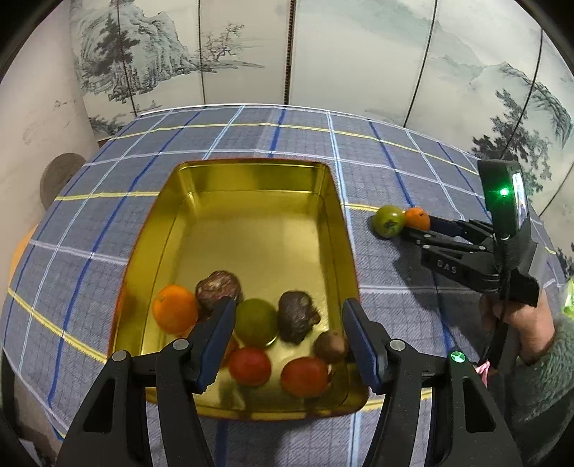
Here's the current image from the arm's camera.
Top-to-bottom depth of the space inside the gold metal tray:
45 millimetres
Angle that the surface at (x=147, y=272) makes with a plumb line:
0 degrees
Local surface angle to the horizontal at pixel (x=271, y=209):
1 degree
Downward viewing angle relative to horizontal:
52 degrees
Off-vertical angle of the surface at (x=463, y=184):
90 degrees
